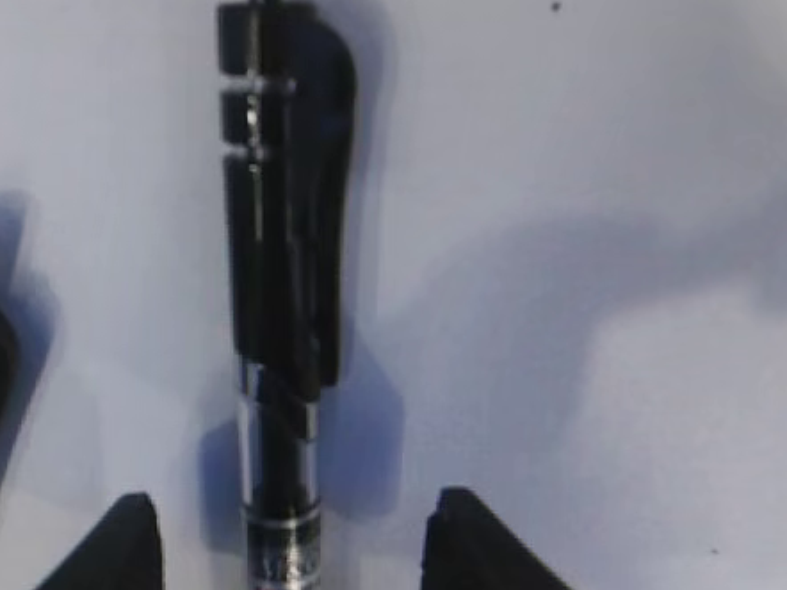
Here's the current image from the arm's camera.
Prompt: how should the end effector move to reach the pen seen at [280, 384], relative to itself
[inches] Leave out the unit. Use signs: + is right and down and forward.
Response: (0.0, -0.8, 0.0)

